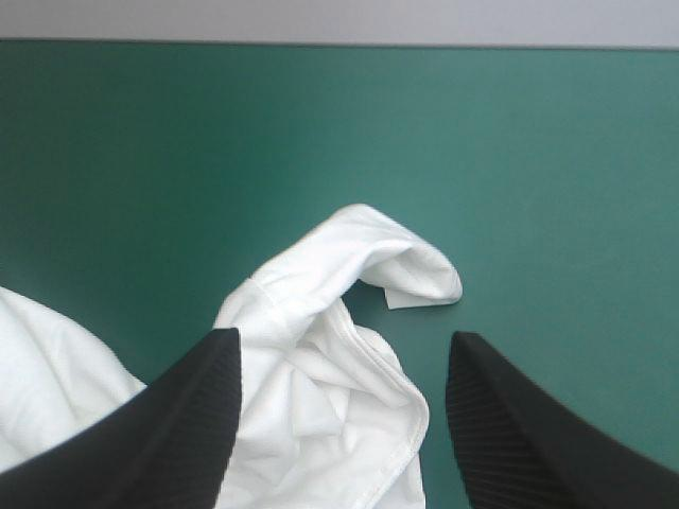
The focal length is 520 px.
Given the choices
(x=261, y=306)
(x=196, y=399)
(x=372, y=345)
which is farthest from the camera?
(x=372, y=345)

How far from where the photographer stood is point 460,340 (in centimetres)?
11.1

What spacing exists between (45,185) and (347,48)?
0.247 metres

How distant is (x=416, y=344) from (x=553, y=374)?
8.2cm

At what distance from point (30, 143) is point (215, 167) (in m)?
0.152

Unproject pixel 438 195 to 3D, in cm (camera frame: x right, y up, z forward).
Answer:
(6.7, 2.3, 34.9)

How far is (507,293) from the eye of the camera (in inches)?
12.95

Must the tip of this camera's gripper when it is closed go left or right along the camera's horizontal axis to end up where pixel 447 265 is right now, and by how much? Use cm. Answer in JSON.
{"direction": "right", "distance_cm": 6.3}

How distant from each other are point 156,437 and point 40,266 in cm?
35.6

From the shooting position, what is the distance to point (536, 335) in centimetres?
32.1

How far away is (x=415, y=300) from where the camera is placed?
333mm

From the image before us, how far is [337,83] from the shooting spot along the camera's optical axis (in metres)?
0.380

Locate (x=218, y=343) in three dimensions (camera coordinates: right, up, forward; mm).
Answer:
(-25, -23, 108)

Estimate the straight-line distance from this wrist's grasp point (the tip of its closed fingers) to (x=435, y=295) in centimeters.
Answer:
20.5

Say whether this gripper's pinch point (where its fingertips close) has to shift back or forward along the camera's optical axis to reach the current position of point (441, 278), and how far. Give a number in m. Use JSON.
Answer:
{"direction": "forward", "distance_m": 0.193}

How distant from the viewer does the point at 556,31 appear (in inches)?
14.34

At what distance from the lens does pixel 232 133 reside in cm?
38.3

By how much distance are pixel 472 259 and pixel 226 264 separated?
0.540ft

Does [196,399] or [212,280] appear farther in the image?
[212,280]

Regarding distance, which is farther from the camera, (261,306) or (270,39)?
(270,39)

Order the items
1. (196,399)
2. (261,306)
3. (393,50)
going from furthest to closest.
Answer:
(393,50)
(261,306)
(196,399)

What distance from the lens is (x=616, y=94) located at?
0.347 m

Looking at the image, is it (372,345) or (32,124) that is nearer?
(372,345)

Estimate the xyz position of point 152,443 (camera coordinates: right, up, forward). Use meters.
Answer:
(-0.026, -0.030, 0.074)

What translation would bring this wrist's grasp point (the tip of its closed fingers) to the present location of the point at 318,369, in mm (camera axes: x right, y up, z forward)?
(-13, -48, 179)

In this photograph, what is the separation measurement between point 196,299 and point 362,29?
229 mm

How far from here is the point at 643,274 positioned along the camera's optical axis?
1.053 ft
